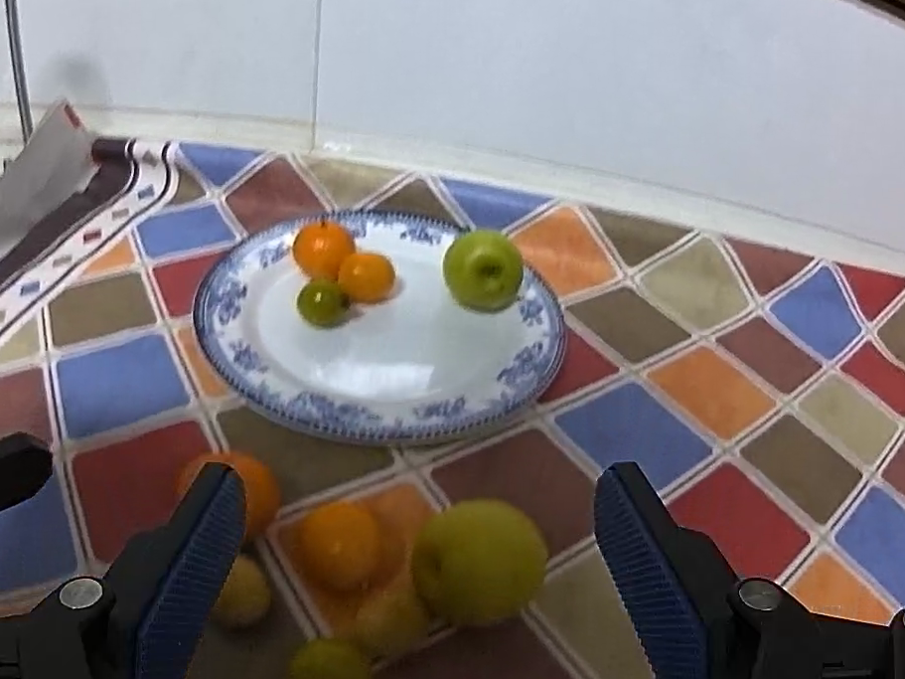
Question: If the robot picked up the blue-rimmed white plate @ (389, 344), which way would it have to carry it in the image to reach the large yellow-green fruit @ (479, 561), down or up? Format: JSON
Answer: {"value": "down"}

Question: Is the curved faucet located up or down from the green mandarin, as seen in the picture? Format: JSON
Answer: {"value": "up"}

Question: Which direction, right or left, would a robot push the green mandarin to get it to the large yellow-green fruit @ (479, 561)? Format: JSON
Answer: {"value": "right"}

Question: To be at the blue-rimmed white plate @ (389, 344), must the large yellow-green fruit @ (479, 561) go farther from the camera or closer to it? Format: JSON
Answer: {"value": "farther"}

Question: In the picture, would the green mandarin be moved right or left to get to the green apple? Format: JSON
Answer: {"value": "right"}

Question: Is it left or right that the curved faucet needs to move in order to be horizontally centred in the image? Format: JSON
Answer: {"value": "right"}

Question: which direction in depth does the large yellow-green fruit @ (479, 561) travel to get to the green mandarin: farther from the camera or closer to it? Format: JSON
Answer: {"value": "farther"}

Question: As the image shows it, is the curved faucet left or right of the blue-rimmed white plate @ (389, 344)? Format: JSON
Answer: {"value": "left"}

